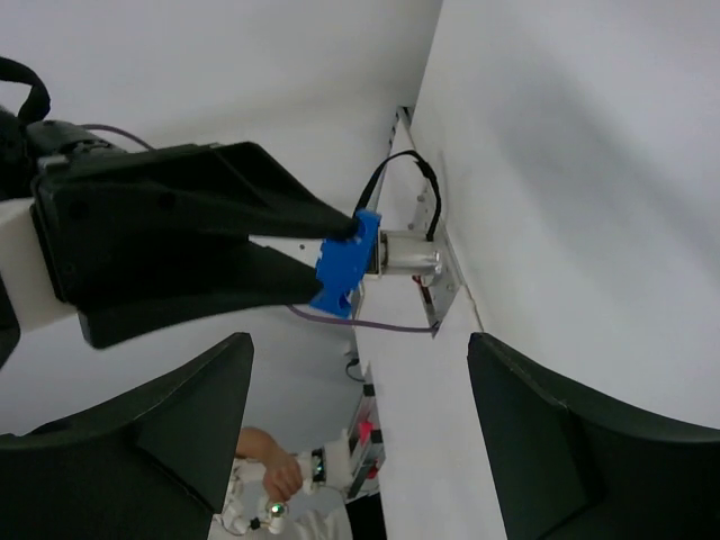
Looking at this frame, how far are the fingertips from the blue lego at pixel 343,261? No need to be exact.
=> 7 cm.
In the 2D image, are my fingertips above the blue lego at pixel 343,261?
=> No.
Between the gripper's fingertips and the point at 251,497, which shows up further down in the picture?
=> The point at 251,497.
